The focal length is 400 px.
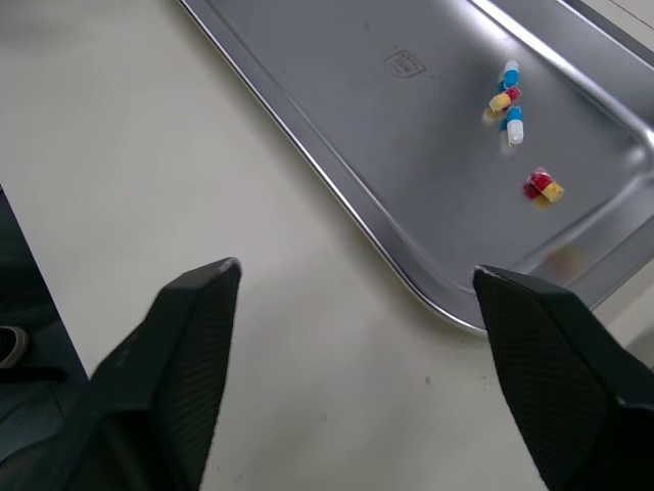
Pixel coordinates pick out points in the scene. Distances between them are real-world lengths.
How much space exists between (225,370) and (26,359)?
105.2cm

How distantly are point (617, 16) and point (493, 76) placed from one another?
13.2cm

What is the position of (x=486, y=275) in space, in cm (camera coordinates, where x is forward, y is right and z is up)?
(9.8, 4.0, -0.7)

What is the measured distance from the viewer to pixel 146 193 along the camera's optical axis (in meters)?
0.187

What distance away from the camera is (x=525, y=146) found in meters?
0.223

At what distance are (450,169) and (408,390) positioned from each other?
11.6cm

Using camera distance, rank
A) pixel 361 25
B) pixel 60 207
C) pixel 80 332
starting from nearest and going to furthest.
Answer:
pixel 80 332, pixel 60 207, pixel 361 25

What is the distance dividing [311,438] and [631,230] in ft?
0.572

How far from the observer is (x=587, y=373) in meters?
0.060

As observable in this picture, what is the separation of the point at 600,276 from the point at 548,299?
11.7 centimetres

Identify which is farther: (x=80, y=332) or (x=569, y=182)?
(x=569, y=182)

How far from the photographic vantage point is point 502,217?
0.199 metres

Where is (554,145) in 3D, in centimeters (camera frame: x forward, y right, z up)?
(22.5, 13.2, 5.9)

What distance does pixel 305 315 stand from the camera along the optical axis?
6.56 inches

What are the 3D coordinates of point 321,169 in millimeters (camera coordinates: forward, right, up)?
(178, -2, 36)

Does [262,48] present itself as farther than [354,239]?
Yes

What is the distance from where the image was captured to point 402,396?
0.508 feet

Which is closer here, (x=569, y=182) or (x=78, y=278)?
(x=78, y=278)

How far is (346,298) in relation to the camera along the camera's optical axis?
0.172m

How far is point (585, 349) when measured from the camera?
6.3 centimetres

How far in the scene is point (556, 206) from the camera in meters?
0.205

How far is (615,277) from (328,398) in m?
0.129

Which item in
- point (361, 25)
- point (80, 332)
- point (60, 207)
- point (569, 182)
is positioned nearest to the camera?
point (80, 332)
